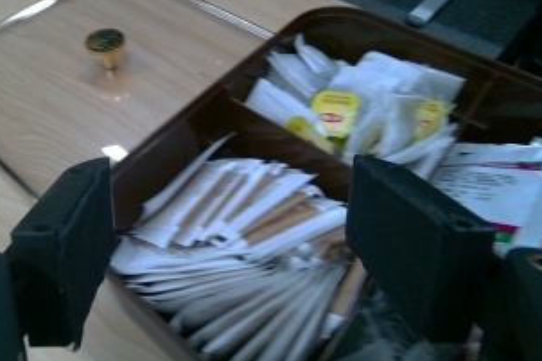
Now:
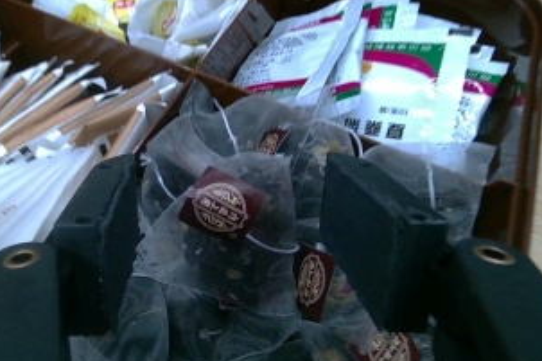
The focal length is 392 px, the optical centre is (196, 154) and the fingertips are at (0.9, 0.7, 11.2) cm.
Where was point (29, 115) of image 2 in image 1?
[264, 215]
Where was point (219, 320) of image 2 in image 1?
out of view
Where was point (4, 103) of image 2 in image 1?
[233, 196]
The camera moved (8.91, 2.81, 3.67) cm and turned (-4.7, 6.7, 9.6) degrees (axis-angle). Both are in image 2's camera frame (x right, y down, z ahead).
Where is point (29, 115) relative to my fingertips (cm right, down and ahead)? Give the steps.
In image 1: (264, 215)
Lens distortion: small
Without the rotation = (264, 215) rotated by (4.7, -6.7, -9.6) degrees = (224, 174)
Shift in x = 224 - 29 = 195 px
Pixels from centre = 224 - 196 = 28 px
Depth = (focal length * move right - pixels from centre * move ahead) / shift = (392 * 8.91 - 28 * 3.67) / 195 = (3492.72 - 102.76) / 195 = 3389.96 / 195 = 17.4 cm
Right of the camera = (x - centre x) * depth / focal length = (29 - 196) * 17.4 / 392 = -7.4 cm
Down from the camera = (y - centre y) * depth / focal length = (115 - 154) * 17.4 / 392 = -1.7 cm
From the fingertips = (right, down, depth) - fingertips = (-7.4, -1.7, 17.4) - (0.9, 0.7, 11.2) = (-8.3, -2.4, 6.2) cm
Between the fingers? no
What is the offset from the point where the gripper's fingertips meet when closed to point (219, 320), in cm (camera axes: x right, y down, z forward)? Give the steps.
In image 1: out of view, so can't triangulate
Estimated depth ≈ 12.7 cm
Right of the camera = (x - centre x) * depth / focal length = (219 - 196) * 12.7 / 392 = 0.7 cm
Down from the camera = (y - centre y) * depth / focal length = (320 - 154) * 12.7 / 392 = 5.4 cm
From the fingertips = (right, down, depth) - fingertips = (0.7, 5.4, 12.7) - (0.9, 0.7, 11.2) = (-0.2, 4.7, 1.5) cm
Between the fingers? no
